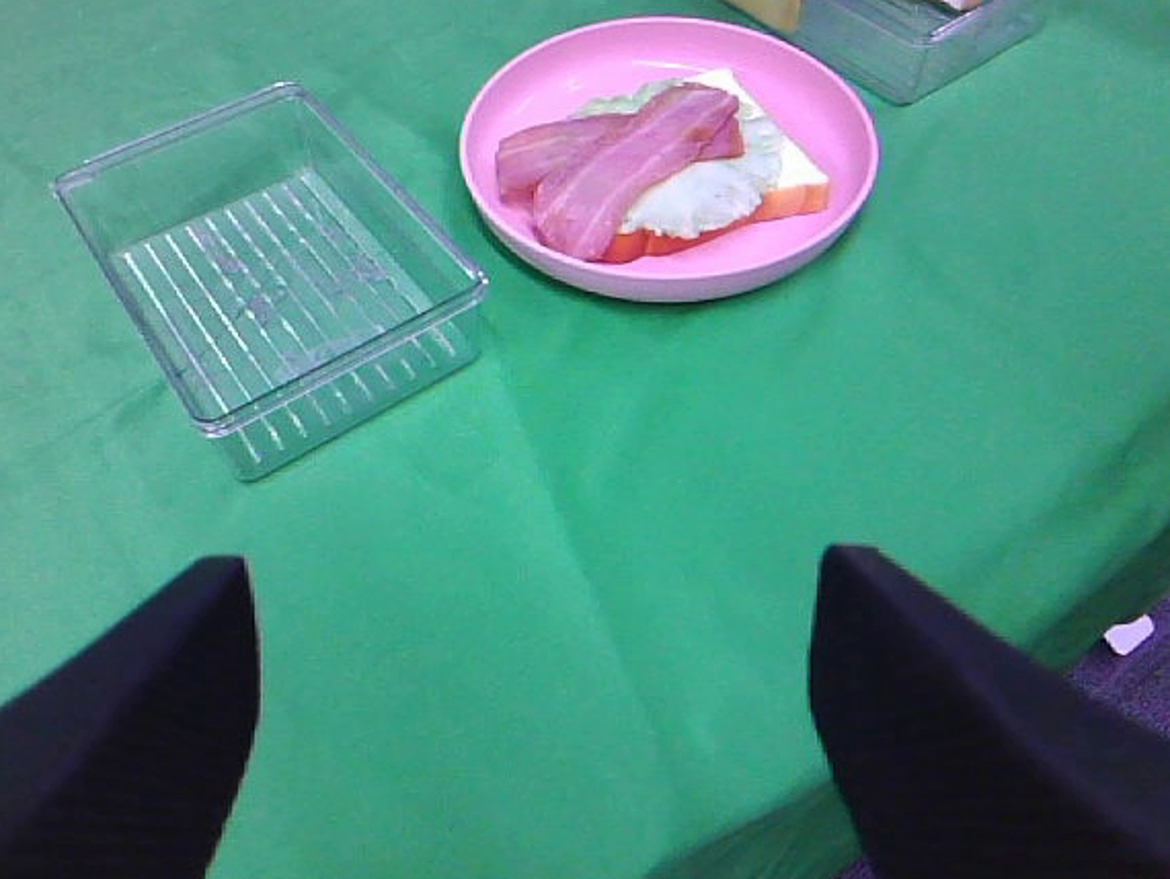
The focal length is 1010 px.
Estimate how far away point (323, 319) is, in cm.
48.5
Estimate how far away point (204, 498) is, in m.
0.424
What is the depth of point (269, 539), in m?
0.410
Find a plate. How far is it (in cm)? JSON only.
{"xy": [577, 66], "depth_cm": 58.0}
